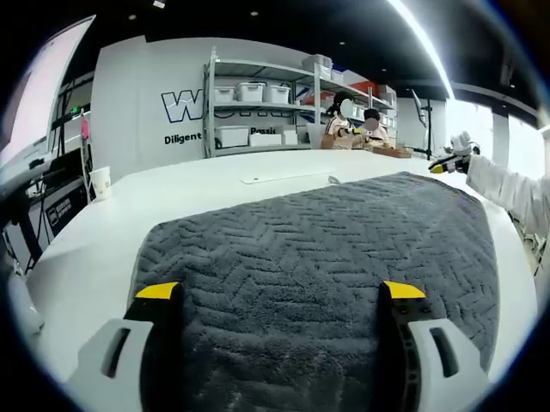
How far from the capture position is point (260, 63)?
176.6cm

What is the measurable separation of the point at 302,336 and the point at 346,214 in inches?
7.08

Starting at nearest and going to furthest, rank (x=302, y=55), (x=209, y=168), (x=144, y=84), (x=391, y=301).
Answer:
(x=391, y=301) → (x=209, y=168) → (x=144, y=84) → (x=302, y=55)

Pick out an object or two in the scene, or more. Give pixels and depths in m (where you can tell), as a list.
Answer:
- desk (344, 161)
- dark grey towel (318, 257): 0.150 m
- paper cup (100, 182)
- white table (86, 249)

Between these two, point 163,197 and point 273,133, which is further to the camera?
point 273,133

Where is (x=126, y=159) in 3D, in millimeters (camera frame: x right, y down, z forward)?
(-2009, -616, 1722)

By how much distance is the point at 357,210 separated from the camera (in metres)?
0.242

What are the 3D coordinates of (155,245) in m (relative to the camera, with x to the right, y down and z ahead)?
(-0.130, 0.043, 0.158)

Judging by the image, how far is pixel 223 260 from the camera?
146mm

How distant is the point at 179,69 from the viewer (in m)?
1.708

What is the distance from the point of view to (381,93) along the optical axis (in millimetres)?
3829

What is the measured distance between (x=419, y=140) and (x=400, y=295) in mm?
6402

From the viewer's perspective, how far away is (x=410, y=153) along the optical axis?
3.998ft

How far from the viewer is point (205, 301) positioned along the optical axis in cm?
10.3

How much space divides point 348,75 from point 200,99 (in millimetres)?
3466

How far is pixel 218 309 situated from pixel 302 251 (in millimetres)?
89

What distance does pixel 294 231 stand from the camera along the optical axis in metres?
0.193

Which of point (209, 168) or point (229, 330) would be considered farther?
point (209, 168)
